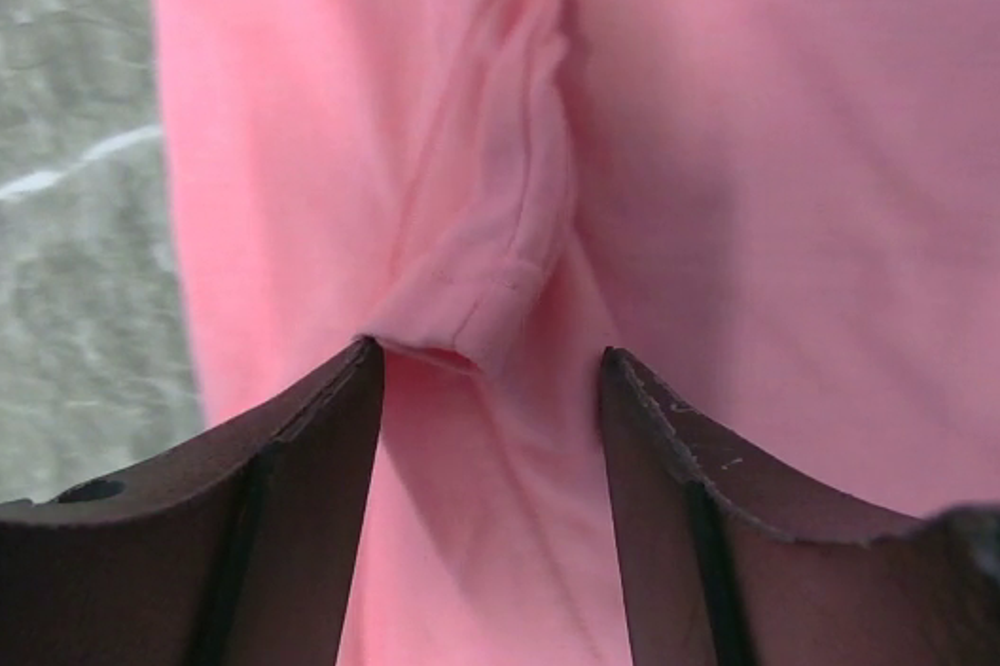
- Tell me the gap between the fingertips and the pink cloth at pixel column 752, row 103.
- 0.072 m
